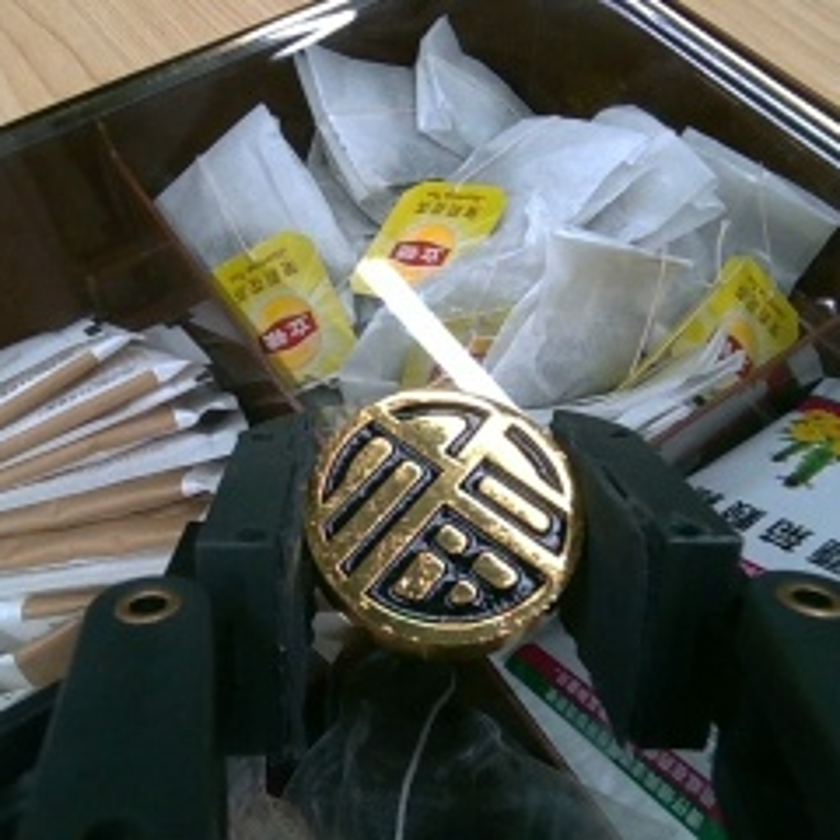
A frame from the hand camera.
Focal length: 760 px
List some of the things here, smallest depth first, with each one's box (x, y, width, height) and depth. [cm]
- white tea bag: [486, 228, 200, 178], 15.0 cm
- white tea bag: [448, 116, 200, 122], 15.9 cm
- white tea bag: [584, 108, 140, 140], 16.0 cm
- white tea bag: [158, 105, 199, 182], 17.0 cm
- white tea bag: [294, 46, 168, 174], 17.7 cm
- white tea bag: [413, 18, 119, 140], 18.5 cm

